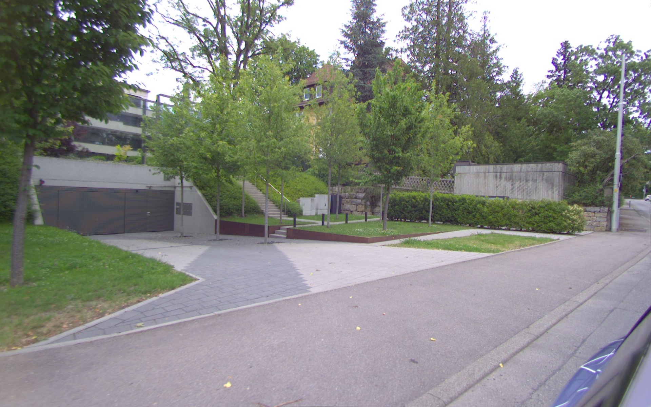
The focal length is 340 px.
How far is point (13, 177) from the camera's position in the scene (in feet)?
42.4

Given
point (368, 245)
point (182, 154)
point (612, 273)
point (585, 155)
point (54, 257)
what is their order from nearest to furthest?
point (54, 257), point (612, 273), point (368, 245), point (182, 154), point (585, 155)

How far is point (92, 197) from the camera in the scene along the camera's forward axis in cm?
1731

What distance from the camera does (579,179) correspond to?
1860 cm

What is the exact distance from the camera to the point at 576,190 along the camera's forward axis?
18745 millimetres

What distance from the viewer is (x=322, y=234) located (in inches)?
510

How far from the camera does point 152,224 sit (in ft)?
64.4

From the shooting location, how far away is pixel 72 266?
18.5ft

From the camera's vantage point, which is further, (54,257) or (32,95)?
(54,257)

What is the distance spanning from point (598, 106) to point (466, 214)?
1114 inches

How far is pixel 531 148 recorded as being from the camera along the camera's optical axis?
3883cm

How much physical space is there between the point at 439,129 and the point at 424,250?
8882mm

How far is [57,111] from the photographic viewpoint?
4.69m

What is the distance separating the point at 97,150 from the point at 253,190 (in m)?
26.4

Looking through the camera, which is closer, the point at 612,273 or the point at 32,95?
the point at 32,95

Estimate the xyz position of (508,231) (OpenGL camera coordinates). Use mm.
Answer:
(8321, -1354, -14990)

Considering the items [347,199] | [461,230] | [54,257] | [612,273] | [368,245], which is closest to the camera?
[54,257]

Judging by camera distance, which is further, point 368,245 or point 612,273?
point 368,245

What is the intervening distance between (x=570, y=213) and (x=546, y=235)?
9.08 ft

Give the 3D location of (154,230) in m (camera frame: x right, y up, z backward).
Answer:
(-9.83, -1.76, -19.84)

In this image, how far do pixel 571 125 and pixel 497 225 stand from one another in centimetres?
3044

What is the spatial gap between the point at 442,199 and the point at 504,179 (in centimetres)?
466

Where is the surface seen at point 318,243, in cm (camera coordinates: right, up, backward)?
(-8, -135, -1087)
